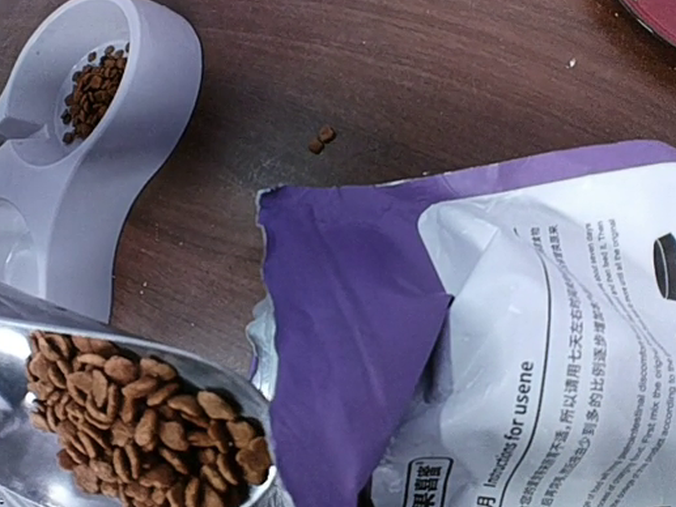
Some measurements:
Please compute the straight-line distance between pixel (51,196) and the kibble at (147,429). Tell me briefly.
About 21.3 cm apart.
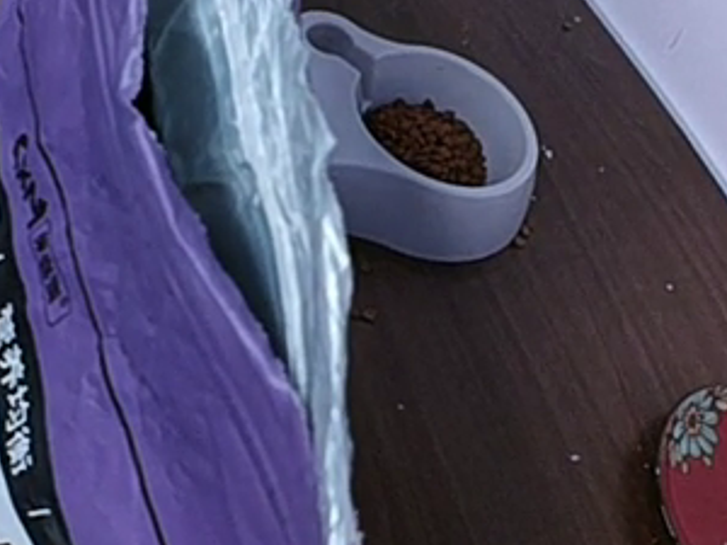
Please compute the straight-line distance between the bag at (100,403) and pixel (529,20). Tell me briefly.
About 68.9 cm apart.
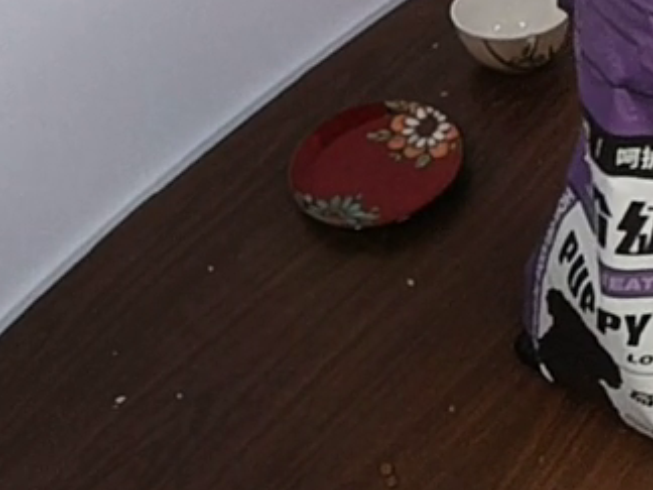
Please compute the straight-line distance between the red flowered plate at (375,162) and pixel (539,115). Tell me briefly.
About 15.8 cm apart.
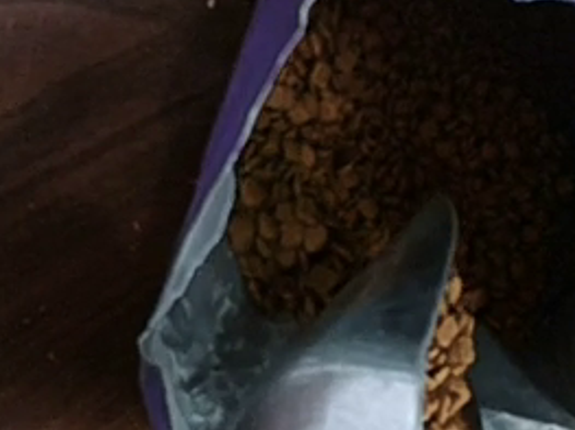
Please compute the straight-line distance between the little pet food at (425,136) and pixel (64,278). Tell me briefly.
About 14.7 cm apart.
